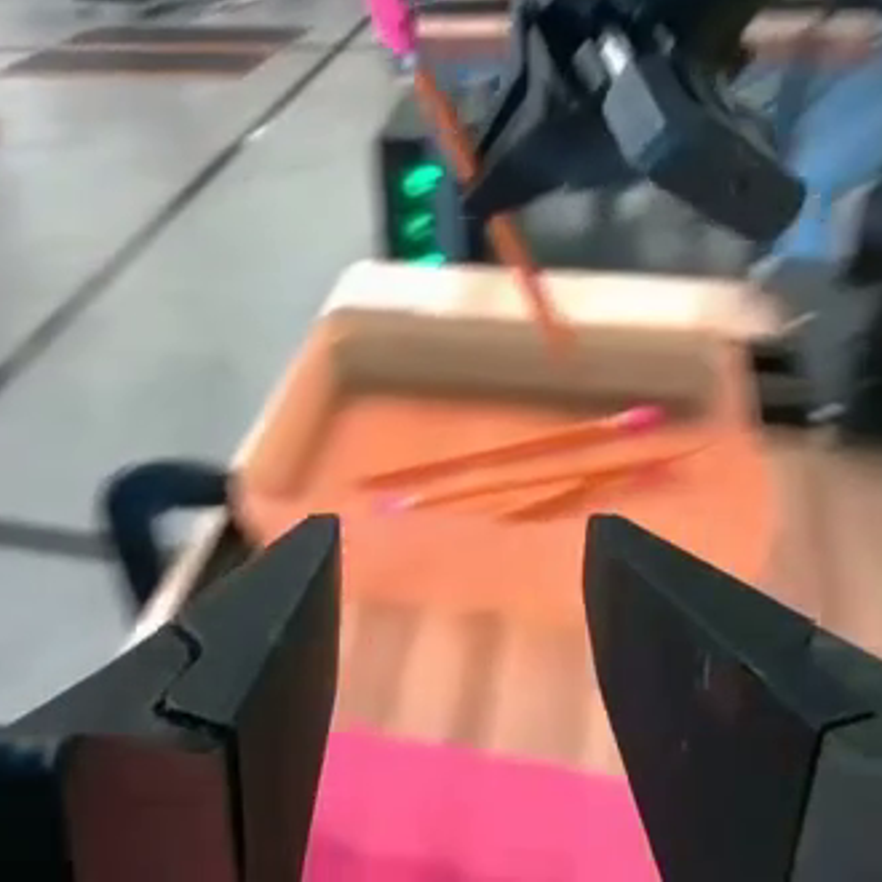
Estimate how much forward motion is left before the fingertips come level with the orange bin at (x=541, y=463). Tell me briefly.
Answer: The orange bin at (x=541, y=463): 38.9 centimeters.
What lateral offset separates the orange bin at (x=541, y=463) from the gripper's fingertips? Tell me briefly.
Answer: 7.5 centimeters right, roughly.
